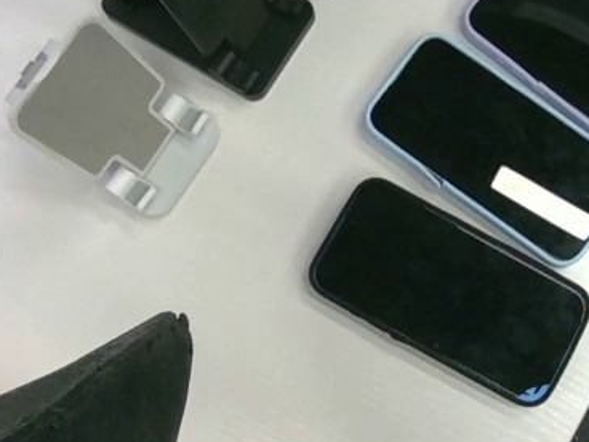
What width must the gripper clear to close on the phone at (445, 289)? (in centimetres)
Roughly 7.5 centimetres.
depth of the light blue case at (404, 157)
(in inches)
About 15.7 inches.
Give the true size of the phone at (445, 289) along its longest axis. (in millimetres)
It measures roughly 151 millimetres.
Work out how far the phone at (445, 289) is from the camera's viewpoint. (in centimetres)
The phone at (445, 289) sits about 38.8 centimetres away.
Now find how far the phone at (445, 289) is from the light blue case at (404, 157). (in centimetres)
7.9 centimetres
